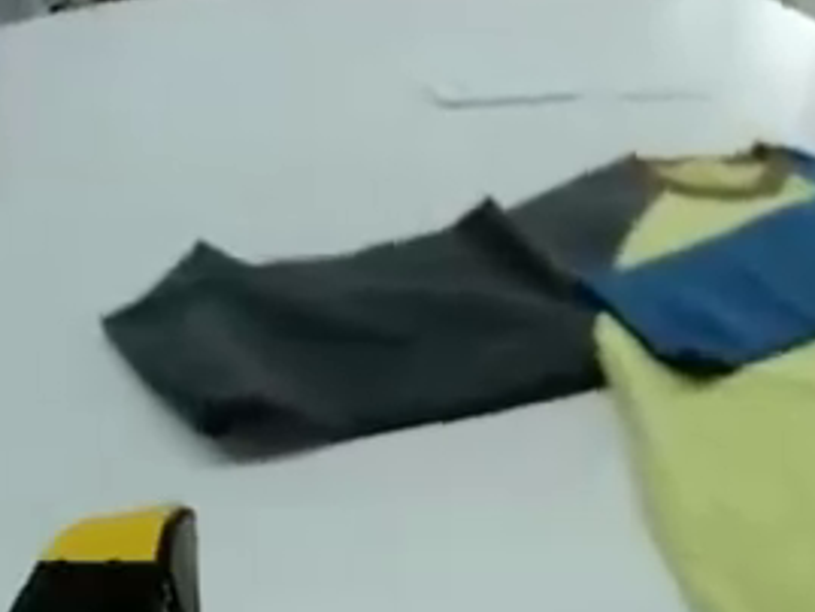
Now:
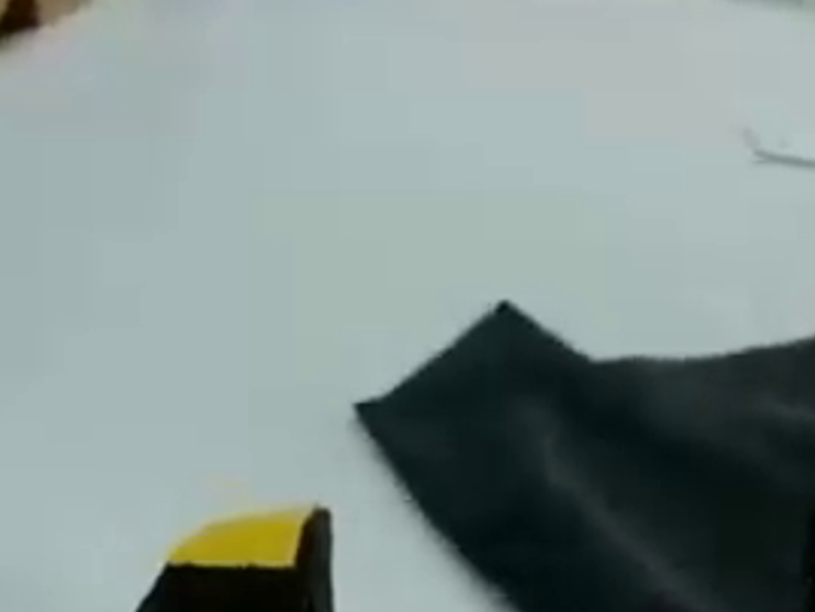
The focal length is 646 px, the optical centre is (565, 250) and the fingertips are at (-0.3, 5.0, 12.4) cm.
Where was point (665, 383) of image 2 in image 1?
[306, 274]
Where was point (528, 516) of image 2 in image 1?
[205, 370]
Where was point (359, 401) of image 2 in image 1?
[104, 316]
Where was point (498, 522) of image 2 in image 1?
[188, 377]
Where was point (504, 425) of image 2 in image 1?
[194, 316]
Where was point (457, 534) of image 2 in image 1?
[162, 387]
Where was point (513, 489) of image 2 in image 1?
[198, 355]
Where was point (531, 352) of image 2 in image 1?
[215, 268]
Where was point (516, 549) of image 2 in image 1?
[197, 392]
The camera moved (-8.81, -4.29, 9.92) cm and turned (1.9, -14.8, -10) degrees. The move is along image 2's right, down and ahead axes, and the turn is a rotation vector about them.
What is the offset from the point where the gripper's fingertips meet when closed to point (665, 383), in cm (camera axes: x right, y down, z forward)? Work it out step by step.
In image 1: (306, 274)
Lens distortion: too large to triangulate
Depth by eye: about 23.9 cm
Right of the camera = (x - centre x) * depth / focal length = (665 - 565) * 23.9 / 646 = 3.7 cm
Down from the camera = (y - centre y) * depth / focal length = (383 - 250) * 23.9 / 646 = 4.9 cm
From the fingertips = (right, down, depth) - fingertips = (3.7, 4.9, 23.9) - (-0.3, 5.0, 12.4) = (4.0, -0.1, 11.5) cm
Between the fingers? no
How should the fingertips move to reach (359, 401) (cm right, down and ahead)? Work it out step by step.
In image 1: (104, 316)
Lens distortion: too large to triangulate
Depth by eye: about 22.0 cm
Right of the camera: about -7.5 cm
Down from the camera: about 5.4 cm
From the fingertips = (right, down, depth) - fingertips = (-7.5, 5.4, 22.0) - (-0.3, 5.0, 12.4) = (-7.2, 0.4, 9.6) cm
Between the fingers? no
